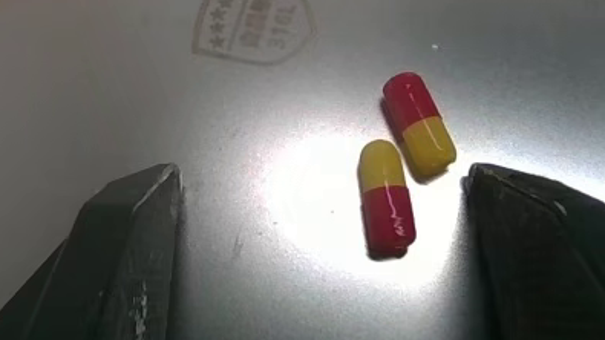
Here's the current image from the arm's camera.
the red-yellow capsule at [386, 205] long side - 0.020 meters
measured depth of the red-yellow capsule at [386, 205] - 0.098 meters
